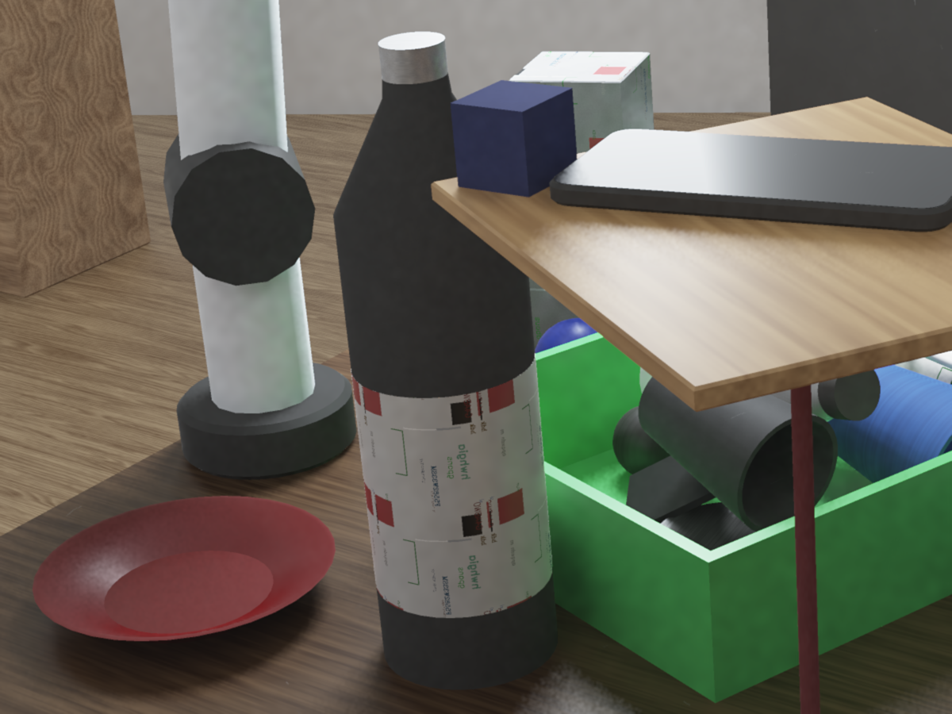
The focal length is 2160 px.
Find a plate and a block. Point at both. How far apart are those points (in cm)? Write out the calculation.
Plate: pixel (184, 569), depth ≈ 117.8 cm
Block: pixel (513, 136), depth ≈ 77.6 cm
Gap across the image ≈ 26.1 cm
Depth gap = 117.8 - 77.6 = 40.2 cm
Total distance = √(gap across the image² + depth gap²) = √(26.1² + 40.2²) = 47.9 cm
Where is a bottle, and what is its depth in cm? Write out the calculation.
Position in the image: (442, 401)
Edge pixels: (406, 34), (481, 687)
Size in pixels = √((481 - 406)² + (687 - 34)²) = 657 px
True size ≈ 31.6 cm
Distance from the camera = focal length × true size / size in pixels = 2160 × 31.6 / 657 = 103.9 cm
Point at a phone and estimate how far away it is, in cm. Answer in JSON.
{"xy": [764, 179], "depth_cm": 75.2}
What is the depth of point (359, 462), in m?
1.295
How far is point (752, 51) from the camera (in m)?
4.098
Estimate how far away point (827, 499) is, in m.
1.192
